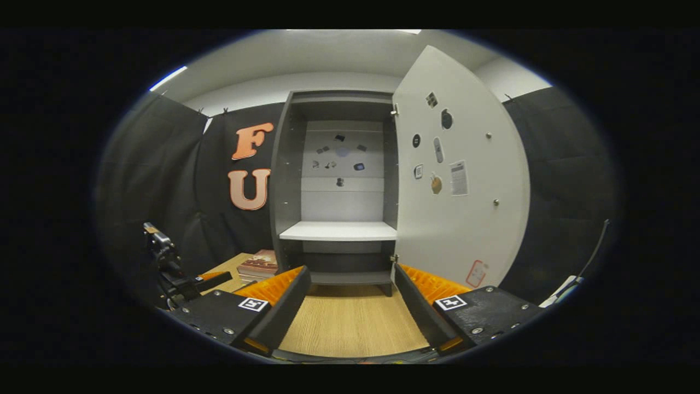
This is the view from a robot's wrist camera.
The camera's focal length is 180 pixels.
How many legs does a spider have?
Eight legs
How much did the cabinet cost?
The photo doesn't show what the cabinet cost, so I can't tell.
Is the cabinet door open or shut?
Wide open
Tell me the distance between the camera and the cabinet at <336, 191>. Use mm.
About 759 mm from the camera.
What's the depth of the point at <350, 322> in this frame? Use mm.
The depth is 406 mm.
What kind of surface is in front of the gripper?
It is a light brown surface with a wood-grain look.
How far does the point at <425, 190> lie from the point of view of this shot? Use mm.
Roughly 322 mm.
